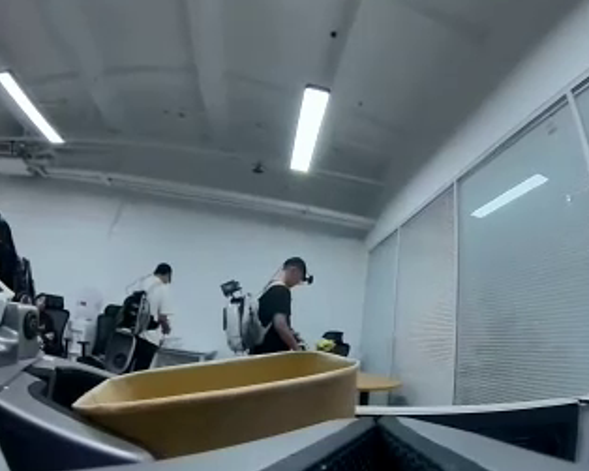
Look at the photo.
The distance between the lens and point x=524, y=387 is 0.89 meters.
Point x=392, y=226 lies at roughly 3.00 meters from the camera.
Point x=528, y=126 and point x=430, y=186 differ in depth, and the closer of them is point x=528, y=126.
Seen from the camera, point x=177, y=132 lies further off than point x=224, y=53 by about 1.22 meters.
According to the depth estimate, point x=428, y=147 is 2.51 meters from the camera.
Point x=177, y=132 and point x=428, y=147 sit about 3.34 meters from each other.
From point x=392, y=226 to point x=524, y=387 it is 2.26 meters.
